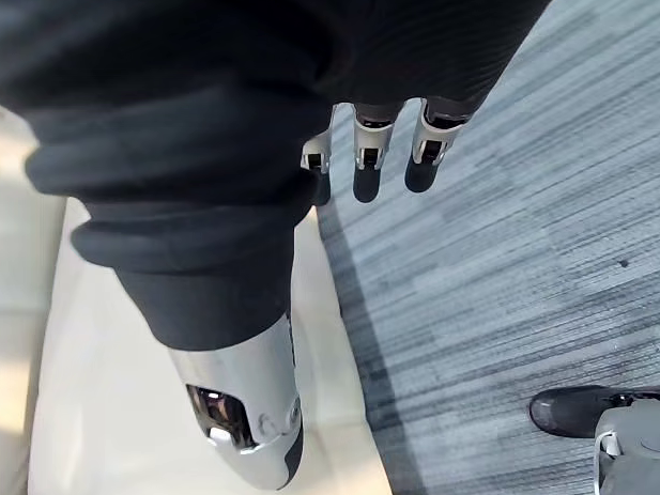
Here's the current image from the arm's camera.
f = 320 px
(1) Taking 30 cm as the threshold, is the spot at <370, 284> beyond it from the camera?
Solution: yes
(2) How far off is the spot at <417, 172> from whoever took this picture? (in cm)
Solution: 16.6 cm
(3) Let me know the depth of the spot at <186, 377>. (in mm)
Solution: 67 mm
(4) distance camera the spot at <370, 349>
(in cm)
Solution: 66.9 cm
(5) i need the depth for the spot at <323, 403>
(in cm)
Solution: 55.8 cm
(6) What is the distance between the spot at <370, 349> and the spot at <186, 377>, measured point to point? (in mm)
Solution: 640 mm
